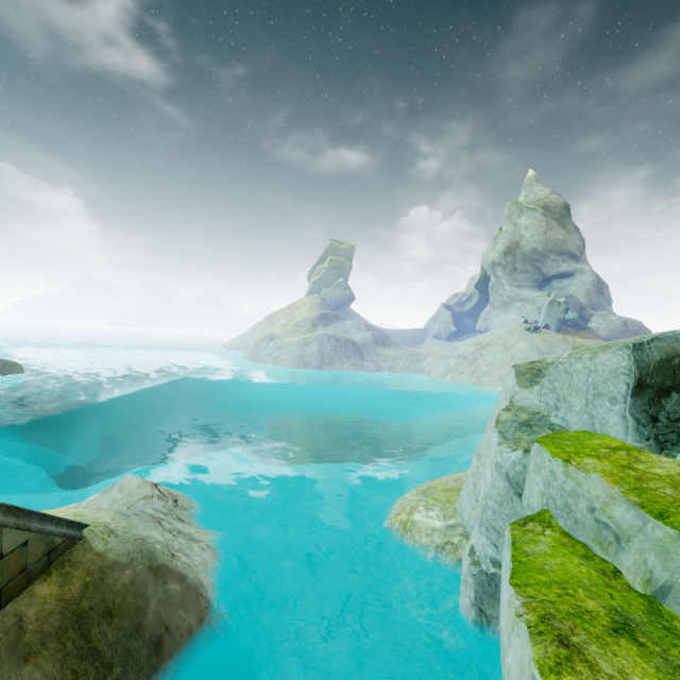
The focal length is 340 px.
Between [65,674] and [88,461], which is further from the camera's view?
[88,461]

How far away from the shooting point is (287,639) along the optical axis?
5766 millimetres

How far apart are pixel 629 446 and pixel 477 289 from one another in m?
66.6

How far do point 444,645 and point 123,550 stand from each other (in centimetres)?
549

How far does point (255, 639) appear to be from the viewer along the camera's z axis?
5.55 meters

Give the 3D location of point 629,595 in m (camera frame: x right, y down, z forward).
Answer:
(2.65, 2.34, 3.12)

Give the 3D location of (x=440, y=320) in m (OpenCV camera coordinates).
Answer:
(20.78, -4.07, 70.38)

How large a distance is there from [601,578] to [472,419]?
29760 mm

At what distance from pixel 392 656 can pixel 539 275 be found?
55.7m

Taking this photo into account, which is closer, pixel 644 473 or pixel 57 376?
pixel 644 473

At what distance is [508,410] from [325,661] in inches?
208

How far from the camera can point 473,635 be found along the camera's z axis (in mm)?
5613

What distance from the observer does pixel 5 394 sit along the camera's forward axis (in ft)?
165

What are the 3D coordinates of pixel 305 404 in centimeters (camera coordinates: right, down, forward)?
(-363, 676, 3578)

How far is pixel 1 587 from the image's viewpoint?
3.75m

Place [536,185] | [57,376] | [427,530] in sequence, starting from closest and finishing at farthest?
[427,530], [536,185], [57,376]

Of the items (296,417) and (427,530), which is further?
(296,417)

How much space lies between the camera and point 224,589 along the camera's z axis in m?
6.33

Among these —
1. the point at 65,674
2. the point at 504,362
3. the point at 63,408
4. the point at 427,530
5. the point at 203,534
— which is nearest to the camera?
the point at 65,674

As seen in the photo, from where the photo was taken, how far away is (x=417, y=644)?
5.82 m

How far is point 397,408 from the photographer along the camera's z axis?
33938mm

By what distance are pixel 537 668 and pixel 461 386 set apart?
121ft

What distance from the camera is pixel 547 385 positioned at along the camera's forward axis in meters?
6.42
